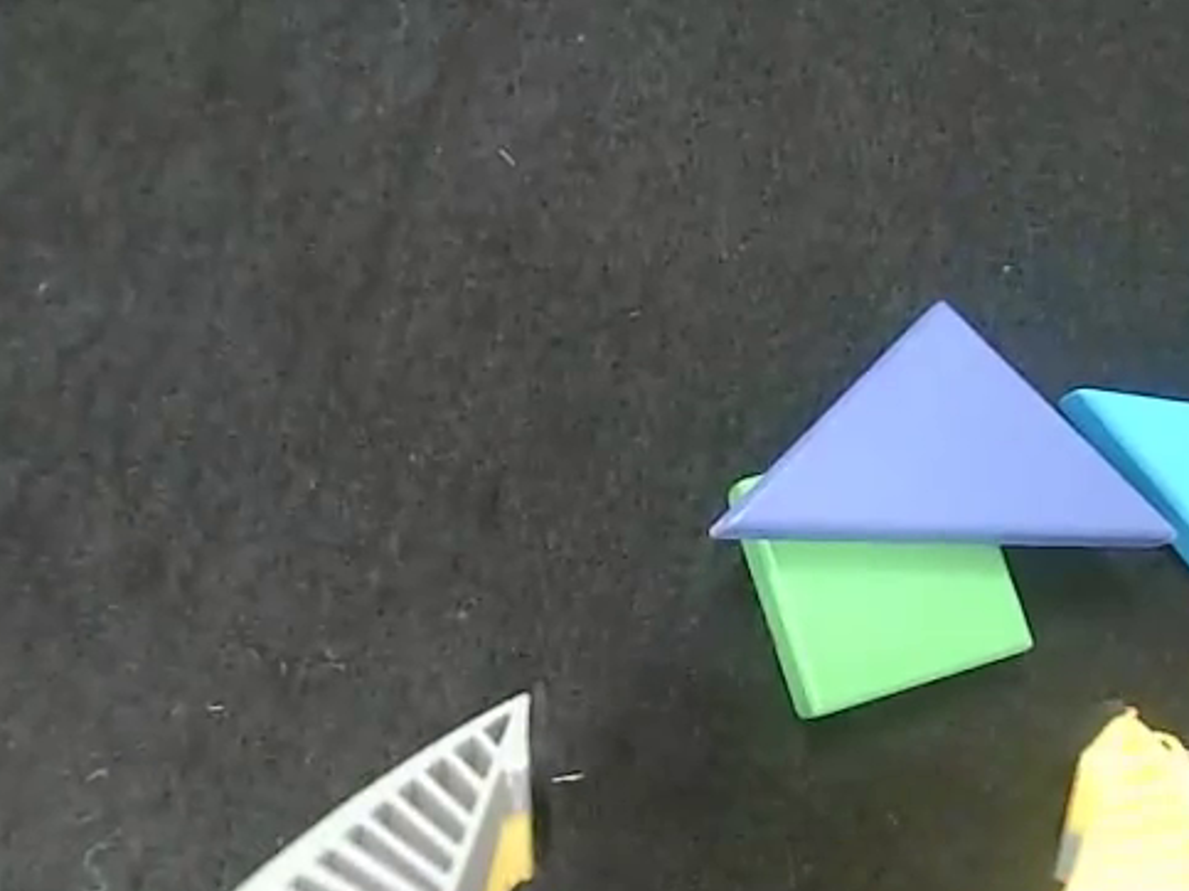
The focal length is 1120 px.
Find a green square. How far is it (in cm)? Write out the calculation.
Location: (867, 619)
Edges: (772, 632), (1004, 558)
Size in pixels = √((1004 − 772)² + (632 − 558)²) = 244 px
Actual size ≈ 3.5 cm
Depth = focal length × actual size ÷ size in pixels = 1120 × 3.5 ÷ 244 = 16.1 cm
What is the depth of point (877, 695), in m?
0.156
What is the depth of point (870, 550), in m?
0.158
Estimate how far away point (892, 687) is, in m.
0.156
